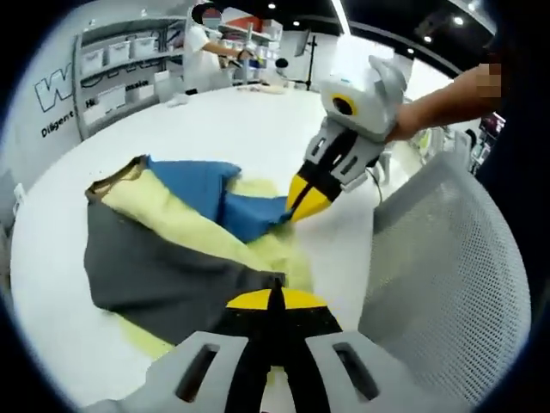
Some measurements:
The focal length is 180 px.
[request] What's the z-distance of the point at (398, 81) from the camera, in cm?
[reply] 10.8cm
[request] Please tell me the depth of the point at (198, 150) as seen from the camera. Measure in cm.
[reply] 37.8cm
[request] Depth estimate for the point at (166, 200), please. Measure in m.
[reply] 0.239m
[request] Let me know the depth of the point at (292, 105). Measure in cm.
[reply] 86.5cm
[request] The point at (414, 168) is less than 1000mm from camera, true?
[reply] No
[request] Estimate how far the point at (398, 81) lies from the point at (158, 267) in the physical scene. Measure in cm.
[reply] 29.5cm
